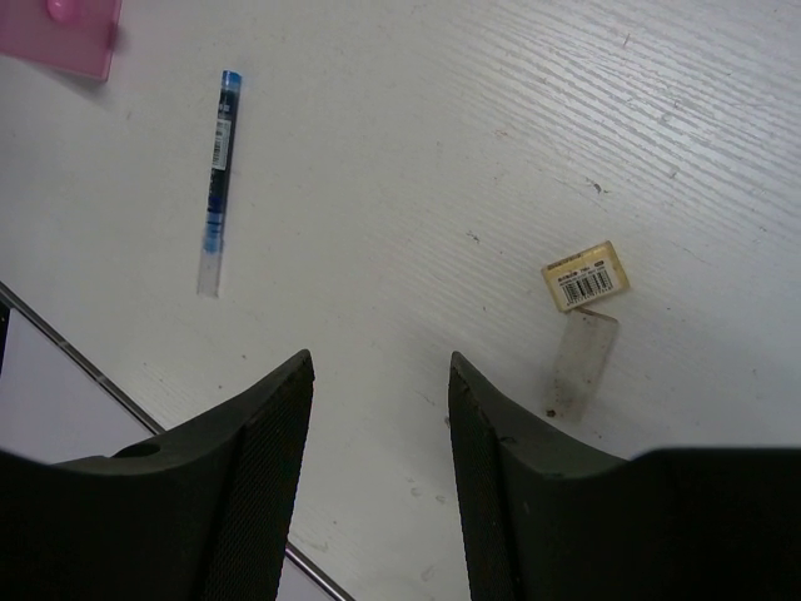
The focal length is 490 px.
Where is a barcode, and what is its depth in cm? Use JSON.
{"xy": [596, 282], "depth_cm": 21.7}
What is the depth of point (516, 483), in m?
0.062
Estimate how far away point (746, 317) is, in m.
0.205
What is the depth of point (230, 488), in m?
0.076
